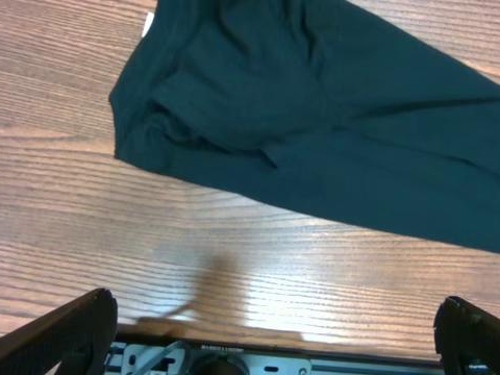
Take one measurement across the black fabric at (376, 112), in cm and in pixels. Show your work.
Actual size ≈ 22.6 cm
Opposite edges: (350, 223), (397, 28)
Size in the image = √((397 - 350)² + (223 - 28)²) = 201 px
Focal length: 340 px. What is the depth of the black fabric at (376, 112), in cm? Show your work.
Distance from the camera = focal length · actual size / size in the image = 340 · 22.6 / 201 = 38.2 cm
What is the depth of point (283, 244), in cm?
38.7
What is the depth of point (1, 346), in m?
0.061
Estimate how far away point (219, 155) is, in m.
0.361
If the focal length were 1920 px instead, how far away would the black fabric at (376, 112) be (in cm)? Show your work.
Distance from the camera = focal length · actual size / size in the image = 1920 · 22.6 / 201 = 215.9 cm
